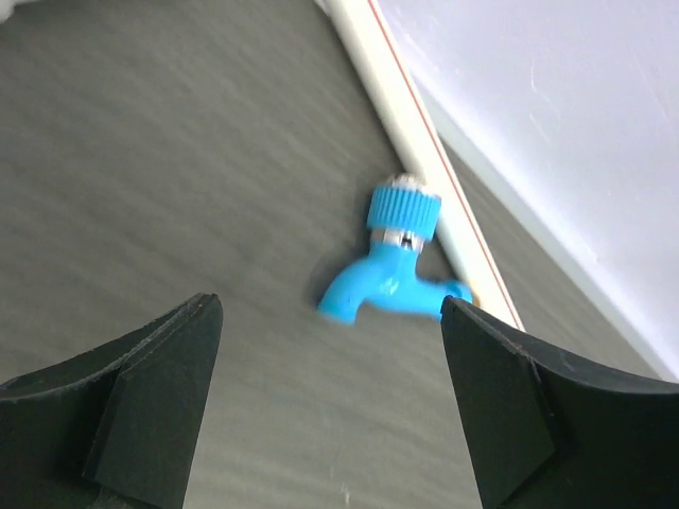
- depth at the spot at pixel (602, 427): 61mm
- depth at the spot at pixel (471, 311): 126mm
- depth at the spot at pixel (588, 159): 302mm
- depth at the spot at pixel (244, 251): 197mm
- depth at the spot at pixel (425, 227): 226mm
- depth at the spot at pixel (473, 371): 118mm
